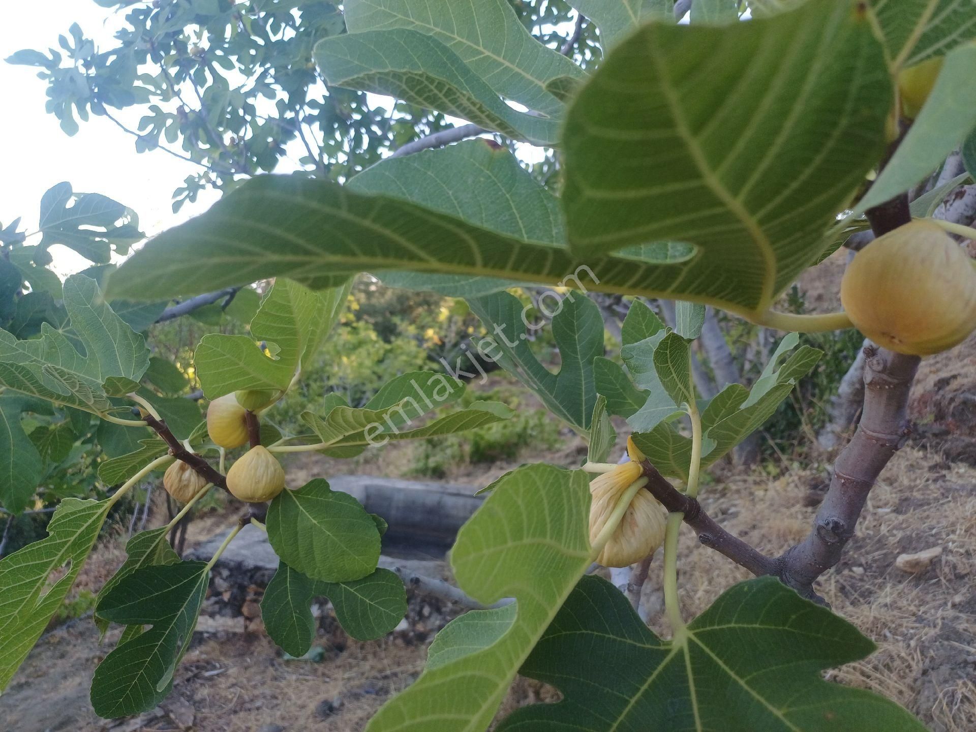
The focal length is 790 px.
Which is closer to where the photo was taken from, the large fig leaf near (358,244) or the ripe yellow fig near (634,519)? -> the large fig leaf
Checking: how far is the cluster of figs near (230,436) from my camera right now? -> ~51.9 cm
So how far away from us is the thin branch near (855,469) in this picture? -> ~32.7 cm
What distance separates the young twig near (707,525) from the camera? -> ~36.9 cm
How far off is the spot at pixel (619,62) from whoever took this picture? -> ~16.5 cm
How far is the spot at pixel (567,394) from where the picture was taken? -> ~46.0 cm
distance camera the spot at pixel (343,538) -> ~52.0 cm
